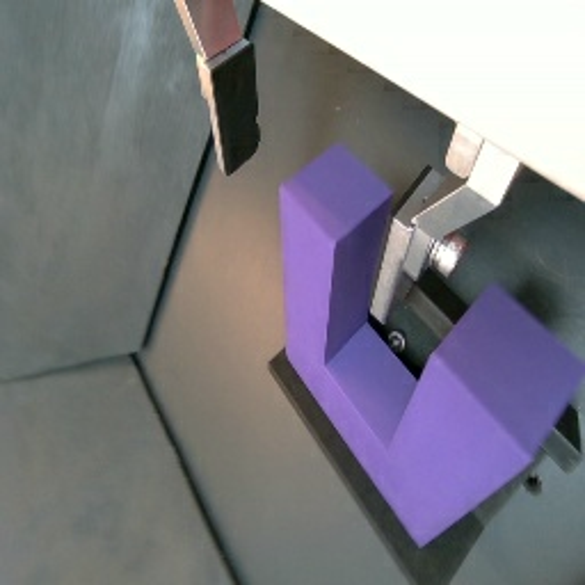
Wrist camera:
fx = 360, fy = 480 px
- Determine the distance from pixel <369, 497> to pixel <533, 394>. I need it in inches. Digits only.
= 4.1
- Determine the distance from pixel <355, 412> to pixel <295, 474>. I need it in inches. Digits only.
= 4.1
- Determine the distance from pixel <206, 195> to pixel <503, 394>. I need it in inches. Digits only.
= 10.0
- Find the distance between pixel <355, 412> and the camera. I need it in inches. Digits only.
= 6.4
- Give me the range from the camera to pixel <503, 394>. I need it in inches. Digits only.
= 3.7
